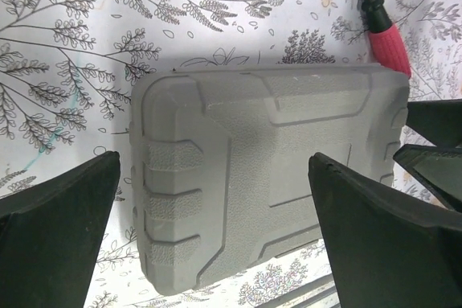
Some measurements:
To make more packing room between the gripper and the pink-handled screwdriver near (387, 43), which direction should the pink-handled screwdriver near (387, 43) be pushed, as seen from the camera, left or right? right
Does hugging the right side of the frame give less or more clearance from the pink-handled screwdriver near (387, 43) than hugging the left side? less
